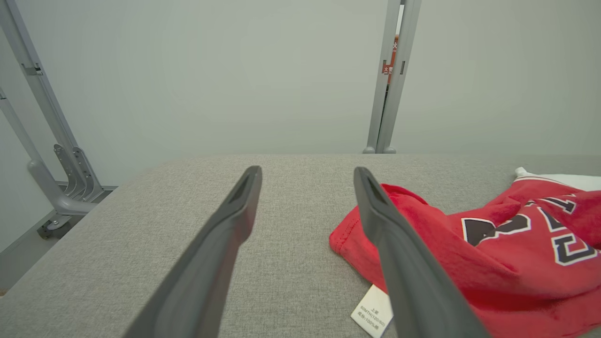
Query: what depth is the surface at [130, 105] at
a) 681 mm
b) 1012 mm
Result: a
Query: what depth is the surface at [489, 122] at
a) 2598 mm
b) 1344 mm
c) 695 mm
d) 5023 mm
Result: c
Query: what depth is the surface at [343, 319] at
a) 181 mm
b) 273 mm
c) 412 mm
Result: a
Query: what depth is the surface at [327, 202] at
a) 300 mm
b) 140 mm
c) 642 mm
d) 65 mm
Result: a
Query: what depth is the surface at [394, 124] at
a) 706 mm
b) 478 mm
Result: a
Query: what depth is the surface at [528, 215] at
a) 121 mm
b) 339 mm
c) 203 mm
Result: c
